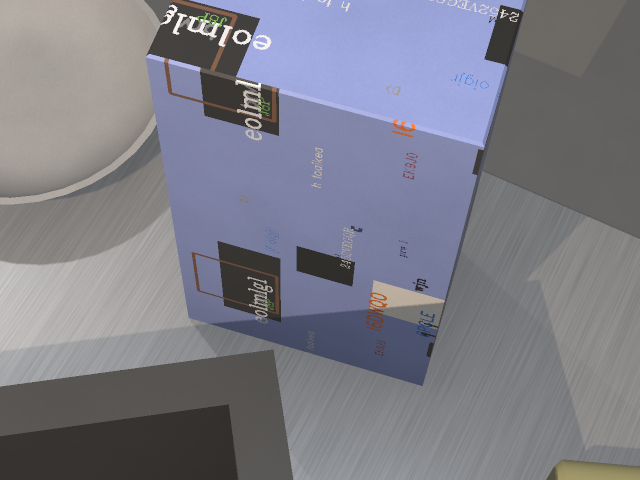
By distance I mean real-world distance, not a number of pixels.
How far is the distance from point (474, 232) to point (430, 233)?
132mm

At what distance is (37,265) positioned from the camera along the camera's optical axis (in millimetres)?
474

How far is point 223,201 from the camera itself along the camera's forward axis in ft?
1.24

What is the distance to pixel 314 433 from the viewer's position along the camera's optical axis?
1.457ft

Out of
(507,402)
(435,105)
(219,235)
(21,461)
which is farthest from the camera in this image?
(507,402)

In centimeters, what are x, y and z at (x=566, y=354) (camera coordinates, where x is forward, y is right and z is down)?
(46.1, 9.2, 4.3)

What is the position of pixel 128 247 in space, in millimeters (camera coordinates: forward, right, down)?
(479, -74, 3)

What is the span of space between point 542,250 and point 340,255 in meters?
0.13

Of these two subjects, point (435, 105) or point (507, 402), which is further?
point (507, 402)

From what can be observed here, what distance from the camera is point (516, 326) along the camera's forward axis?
46.6cm

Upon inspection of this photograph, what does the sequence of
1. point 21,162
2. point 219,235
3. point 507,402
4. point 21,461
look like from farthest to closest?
point 21,162 → point 507,402 → point 219,235 → point 21,461

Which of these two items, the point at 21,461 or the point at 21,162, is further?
the point at 21,162

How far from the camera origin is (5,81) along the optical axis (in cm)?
51.0

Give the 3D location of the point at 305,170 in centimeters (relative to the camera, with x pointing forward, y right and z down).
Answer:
(34.7, -0.4, -2.0)

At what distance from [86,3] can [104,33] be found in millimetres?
15

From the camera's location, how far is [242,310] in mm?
443

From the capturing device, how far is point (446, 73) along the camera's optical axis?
1.054ft

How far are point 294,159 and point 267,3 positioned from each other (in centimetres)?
4.4

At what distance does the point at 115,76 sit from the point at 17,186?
6.5cm

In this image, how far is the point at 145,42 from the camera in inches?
19.94

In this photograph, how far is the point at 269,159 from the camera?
0.35 metres

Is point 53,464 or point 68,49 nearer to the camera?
point 53,464

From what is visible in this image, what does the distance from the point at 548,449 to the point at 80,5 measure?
10.40 inches
